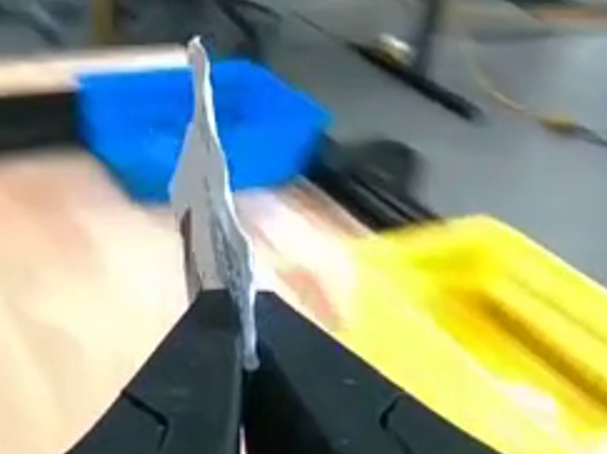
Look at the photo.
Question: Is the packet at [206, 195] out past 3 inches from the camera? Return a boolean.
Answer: True

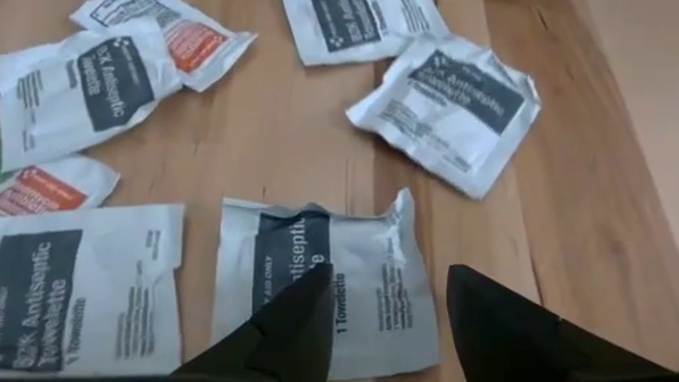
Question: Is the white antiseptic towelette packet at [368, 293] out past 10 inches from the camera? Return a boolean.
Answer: False

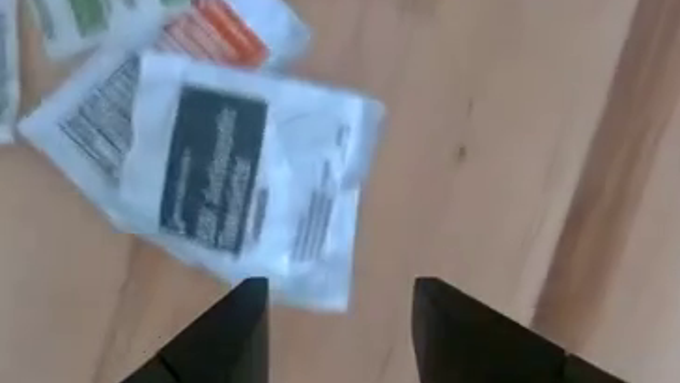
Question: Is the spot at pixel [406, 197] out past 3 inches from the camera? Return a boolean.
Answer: True

